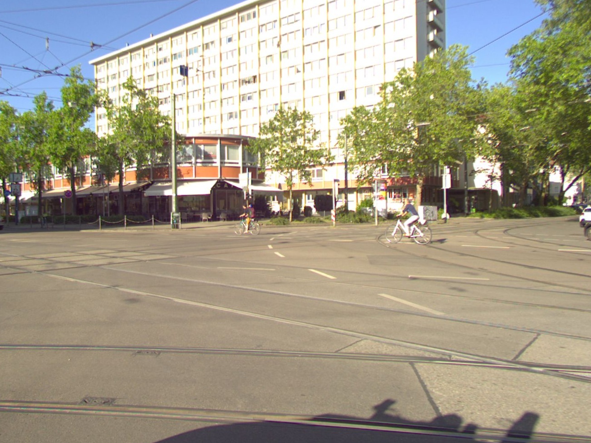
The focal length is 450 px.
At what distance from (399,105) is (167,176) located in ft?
79.2

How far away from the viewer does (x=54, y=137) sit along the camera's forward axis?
42.4m

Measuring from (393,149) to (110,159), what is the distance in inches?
1332

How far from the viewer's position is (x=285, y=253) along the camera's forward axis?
10391 mm

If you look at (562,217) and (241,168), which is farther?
(562,217)

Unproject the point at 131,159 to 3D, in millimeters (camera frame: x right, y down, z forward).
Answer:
(-16666, -6145, 44385)

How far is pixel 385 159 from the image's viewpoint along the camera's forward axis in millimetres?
54011

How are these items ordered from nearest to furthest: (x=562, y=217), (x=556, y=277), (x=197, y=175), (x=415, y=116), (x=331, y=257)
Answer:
1. (x=556, y=277)
2. (x=331, y=257)
3. (x=197, y=175)
4. (x=415, y=116)
5. (x=562, y=217)

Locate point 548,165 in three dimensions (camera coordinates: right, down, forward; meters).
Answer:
(33.46, -7.47, 66.00)

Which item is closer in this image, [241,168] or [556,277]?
[556,277]

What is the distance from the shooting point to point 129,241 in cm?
1223

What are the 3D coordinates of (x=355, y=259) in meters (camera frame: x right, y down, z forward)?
(1.16, 0.74, 9.44)

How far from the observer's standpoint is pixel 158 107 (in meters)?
39.3

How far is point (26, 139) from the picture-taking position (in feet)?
154

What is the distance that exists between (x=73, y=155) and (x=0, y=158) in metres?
14.7

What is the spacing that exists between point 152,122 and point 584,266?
35.1 meters

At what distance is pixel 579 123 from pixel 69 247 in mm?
42717

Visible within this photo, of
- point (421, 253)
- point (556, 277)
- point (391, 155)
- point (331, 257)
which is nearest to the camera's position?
point (556, 277)

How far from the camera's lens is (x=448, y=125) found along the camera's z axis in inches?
1785

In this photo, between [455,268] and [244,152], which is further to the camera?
[244,152]

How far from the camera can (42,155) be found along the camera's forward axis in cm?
4615

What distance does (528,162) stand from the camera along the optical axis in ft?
216

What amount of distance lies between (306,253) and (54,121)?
41295 mm
